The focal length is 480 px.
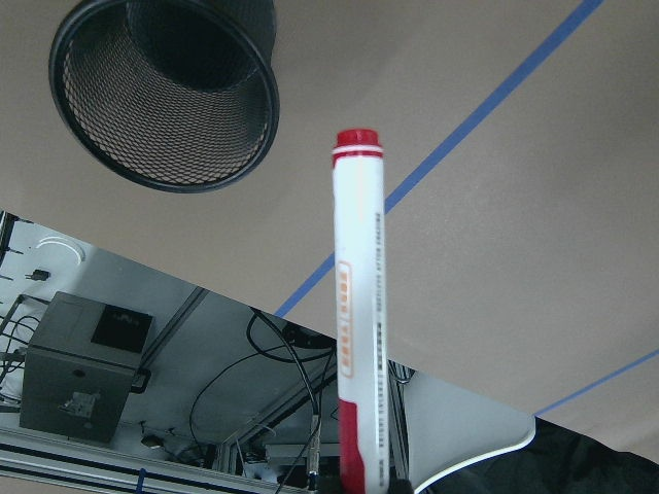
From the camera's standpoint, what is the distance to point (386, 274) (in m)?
0.43

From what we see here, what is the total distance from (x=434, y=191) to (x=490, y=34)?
11.9 cm

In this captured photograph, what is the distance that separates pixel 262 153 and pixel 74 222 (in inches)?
8.82

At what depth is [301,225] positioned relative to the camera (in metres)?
0.38

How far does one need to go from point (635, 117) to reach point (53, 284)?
1605mm

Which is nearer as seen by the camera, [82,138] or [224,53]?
[82,138]

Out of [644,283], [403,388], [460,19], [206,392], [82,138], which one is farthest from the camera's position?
[206,392]

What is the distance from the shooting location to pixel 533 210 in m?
0.39

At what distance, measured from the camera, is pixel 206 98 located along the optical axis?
11.44 inches

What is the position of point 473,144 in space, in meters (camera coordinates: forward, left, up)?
(0.339, -0.102, 0.074)

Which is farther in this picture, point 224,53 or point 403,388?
point 403,388

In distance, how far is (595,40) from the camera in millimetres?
292

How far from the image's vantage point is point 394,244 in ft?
1.33

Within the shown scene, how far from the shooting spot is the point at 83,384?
4.762 ft

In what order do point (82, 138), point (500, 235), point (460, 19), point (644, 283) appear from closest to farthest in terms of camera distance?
point (82, 138)
point (460, 19)
point (500, 235)
point (644, 283)

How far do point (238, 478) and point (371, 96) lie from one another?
906 mm

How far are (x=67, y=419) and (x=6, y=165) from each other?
60.94 inches

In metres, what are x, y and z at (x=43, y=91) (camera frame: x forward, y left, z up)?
(0.296, 0.178, 0.098)

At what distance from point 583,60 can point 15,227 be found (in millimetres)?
1463

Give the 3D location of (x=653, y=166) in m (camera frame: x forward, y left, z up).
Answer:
(0.361, -0.245, 0.063)

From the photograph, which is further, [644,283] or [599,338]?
[599,338]

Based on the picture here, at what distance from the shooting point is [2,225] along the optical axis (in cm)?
131.3

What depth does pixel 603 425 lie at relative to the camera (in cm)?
67.9
